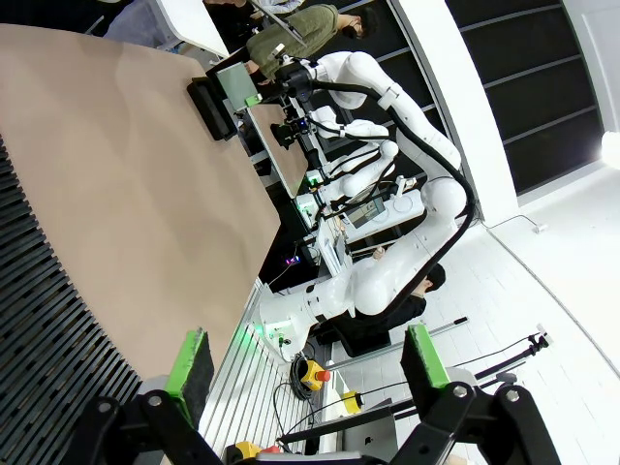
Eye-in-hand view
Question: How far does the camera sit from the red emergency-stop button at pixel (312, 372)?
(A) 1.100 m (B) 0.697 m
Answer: (A) 1.100 m

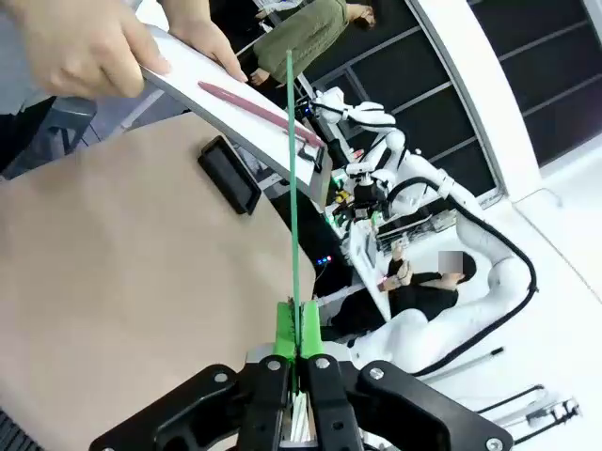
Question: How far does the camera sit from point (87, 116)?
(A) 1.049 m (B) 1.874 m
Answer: (A) 1.049 m

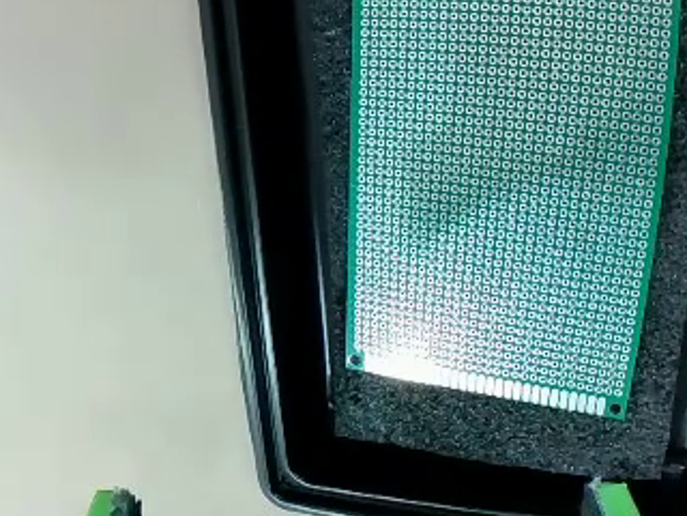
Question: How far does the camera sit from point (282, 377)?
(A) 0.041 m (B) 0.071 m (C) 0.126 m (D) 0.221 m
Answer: (D) 0.221 m

